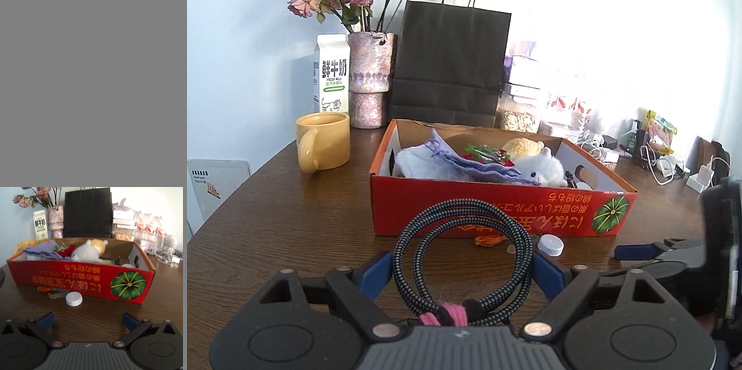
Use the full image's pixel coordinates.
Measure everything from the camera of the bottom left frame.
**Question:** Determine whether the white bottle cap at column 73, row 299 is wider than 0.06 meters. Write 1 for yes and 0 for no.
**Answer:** 0

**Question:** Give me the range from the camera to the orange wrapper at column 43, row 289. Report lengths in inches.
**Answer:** 8.1

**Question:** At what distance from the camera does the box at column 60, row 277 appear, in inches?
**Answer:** 7.4

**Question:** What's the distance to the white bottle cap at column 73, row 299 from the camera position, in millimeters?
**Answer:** 181

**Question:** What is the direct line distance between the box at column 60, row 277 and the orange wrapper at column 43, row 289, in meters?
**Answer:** 0.051

